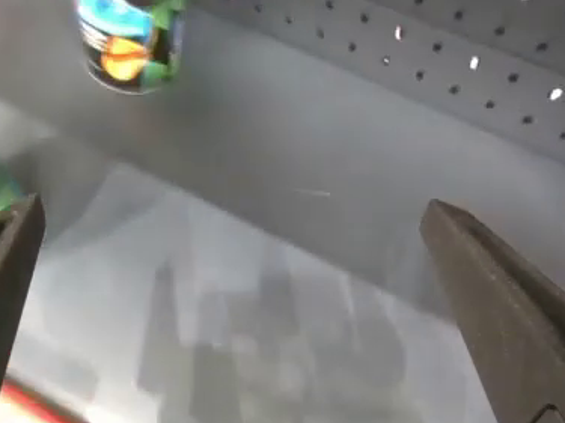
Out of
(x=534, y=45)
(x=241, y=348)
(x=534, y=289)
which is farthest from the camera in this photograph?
(x=534, y=45)

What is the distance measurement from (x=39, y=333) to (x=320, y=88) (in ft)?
0.85

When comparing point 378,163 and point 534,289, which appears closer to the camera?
point 534,289

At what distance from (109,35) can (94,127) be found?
6.8 centimetres

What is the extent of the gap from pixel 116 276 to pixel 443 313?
0.19 m

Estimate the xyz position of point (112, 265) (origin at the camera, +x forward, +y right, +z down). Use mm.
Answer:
(284, -102, 33)

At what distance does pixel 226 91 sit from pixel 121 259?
0.494ft

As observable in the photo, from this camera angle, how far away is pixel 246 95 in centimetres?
36.3

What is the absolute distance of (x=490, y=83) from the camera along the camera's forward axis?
0.36 metres

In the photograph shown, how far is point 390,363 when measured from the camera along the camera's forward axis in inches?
11.26

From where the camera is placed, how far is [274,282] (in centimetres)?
29.7

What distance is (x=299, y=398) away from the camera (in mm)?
268

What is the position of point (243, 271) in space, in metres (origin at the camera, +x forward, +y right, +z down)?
(0.297, -0.024, 0.036)

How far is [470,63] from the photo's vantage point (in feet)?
1.18

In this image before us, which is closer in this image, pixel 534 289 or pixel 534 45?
pixel 534 289

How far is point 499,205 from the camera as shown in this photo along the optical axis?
13.77 inches

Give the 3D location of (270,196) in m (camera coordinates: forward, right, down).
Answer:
(0.325, -0.009, -0.010)

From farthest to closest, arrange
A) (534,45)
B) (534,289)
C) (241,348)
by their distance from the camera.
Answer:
1. (534,45)
2. (241,348)
3. (534,289)

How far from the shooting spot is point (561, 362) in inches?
3.19

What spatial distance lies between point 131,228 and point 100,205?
2.6 cm

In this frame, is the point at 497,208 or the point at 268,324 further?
the point at 497,208

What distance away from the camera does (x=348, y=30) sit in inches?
14.63

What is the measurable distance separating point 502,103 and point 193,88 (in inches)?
8.47
